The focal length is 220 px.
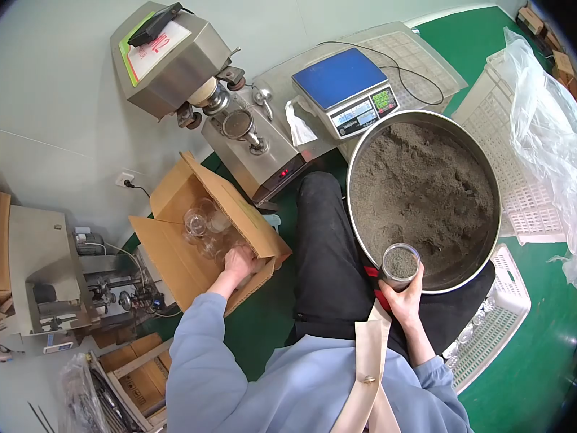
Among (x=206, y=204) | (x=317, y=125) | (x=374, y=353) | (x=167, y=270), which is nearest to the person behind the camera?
(x=374, y=353)

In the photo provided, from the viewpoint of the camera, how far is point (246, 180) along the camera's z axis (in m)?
0.794

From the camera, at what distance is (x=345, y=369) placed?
0.946 feet

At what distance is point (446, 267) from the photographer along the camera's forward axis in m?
0.625

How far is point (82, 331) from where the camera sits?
530 mm

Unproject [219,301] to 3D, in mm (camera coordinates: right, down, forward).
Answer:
(-158, 197, 474)

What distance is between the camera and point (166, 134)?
95.0 centimetres

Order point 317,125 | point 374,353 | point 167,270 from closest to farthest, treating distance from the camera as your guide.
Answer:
point 374,353, point 167,270, point 317,125

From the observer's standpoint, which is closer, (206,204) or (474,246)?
(474,246)

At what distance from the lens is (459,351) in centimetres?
71.2

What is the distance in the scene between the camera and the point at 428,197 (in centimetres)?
66.5

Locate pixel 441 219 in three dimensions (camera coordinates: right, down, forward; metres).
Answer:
(0.529, 0.003, 0.641)

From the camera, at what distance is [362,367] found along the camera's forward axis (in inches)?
11.35

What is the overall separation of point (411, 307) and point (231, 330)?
3.765ft

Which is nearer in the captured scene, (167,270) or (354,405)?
(354,405)

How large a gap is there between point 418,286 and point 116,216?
1.484 m

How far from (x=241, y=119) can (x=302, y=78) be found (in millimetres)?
265

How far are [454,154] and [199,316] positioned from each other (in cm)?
86.5

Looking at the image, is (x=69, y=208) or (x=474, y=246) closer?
(x=474, y=246)

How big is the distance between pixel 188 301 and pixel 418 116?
0.900m

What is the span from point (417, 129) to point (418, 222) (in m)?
0.321

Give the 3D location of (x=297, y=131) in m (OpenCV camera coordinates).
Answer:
(0.035, -0.287, 0.716)

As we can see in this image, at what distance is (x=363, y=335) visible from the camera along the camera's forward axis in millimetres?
378
